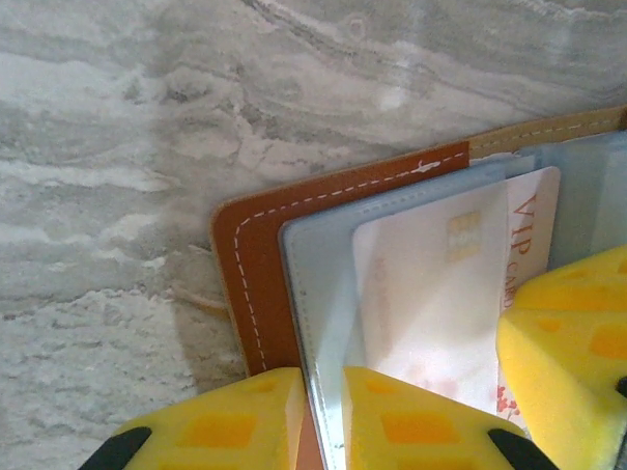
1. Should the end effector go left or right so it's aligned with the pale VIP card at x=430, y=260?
Right.
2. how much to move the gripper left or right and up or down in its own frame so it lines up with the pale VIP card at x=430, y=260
Shift 0.024 m right and 0.028 m up.
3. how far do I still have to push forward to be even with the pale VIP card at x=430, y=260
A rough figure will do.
1 centimetre.
